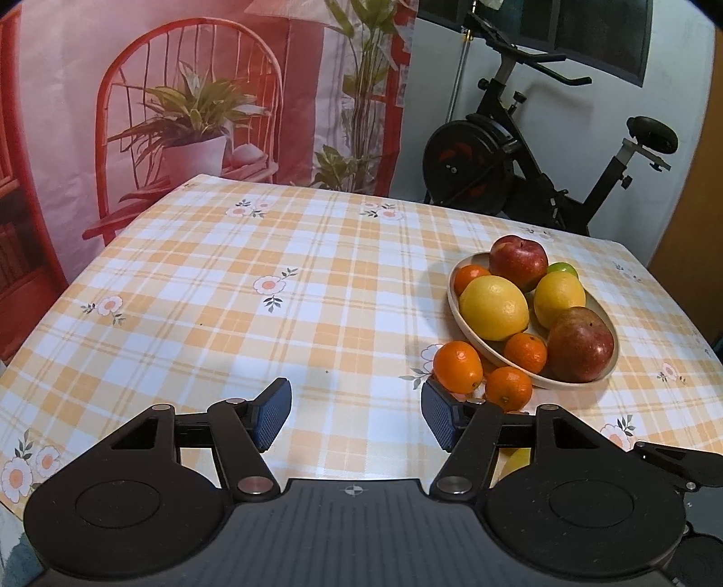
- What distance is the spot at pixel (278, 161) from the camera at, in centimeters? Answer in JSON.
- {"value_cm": 72.8}
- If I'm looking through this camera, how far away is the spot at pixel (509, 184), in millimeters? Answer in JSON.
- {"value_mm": 1208}
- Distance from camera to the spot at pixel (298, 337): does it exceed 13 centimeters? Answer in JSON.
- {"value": true}
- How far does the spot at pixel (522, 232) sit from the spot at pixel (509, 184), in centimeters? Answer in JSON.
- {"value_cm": 88.8}
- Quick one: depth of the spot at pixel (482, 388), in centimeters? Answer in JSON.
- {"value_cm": 24.5}
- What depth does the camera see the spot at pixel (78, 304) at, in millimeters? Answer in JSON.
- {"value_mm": 263}
